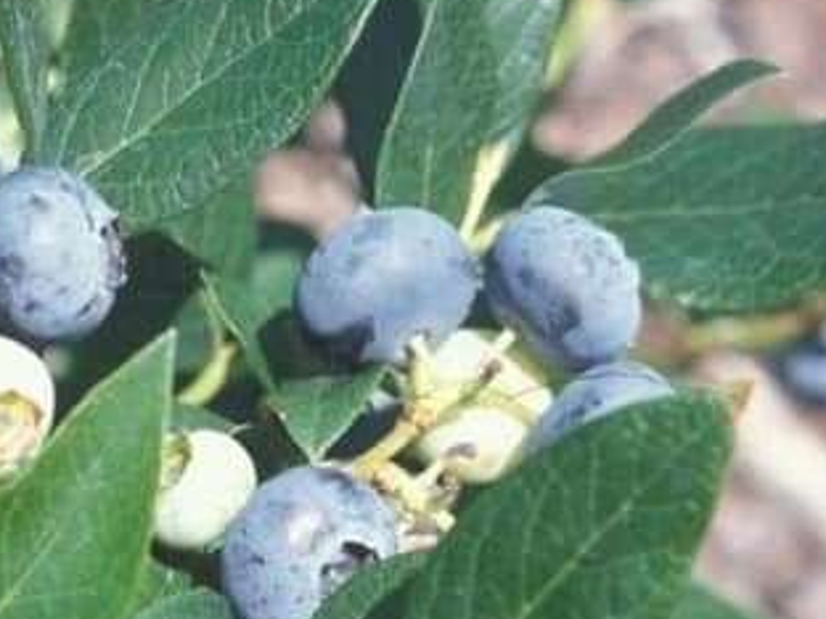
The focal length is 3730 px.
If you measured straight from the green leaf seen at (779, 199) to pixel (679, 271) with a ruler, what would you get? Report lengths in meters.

~0.011 m.

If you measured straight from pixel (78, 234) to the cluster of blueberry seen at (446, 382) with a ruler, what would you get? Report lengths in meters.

~0.038 m.

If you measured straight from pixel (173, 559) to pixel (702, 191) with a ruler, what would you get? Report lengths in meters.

~0.067 m.

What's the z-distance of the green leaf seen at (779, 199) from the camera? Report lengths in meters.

~0.340 m.

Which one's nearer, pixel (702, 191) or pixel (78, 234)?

Pixel (78, 234).

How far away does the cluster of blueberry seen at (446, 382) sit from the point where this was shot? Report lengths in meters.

~0.310 m.

